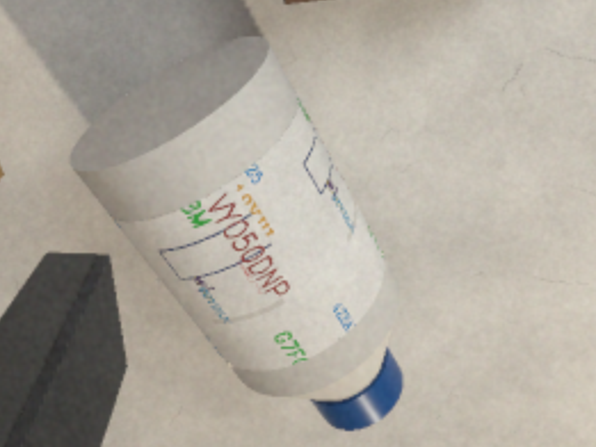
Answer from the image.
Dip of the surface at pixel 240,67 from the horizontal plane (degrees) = 90 degrees
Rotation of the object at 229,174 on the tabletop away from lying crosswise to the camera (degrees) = 63 degrees
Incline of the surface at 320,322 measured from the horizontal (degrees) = 28 degrees
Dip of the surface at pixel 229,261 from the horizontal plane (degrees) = 7 degrees
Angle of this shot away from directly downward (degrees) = 37 degrees
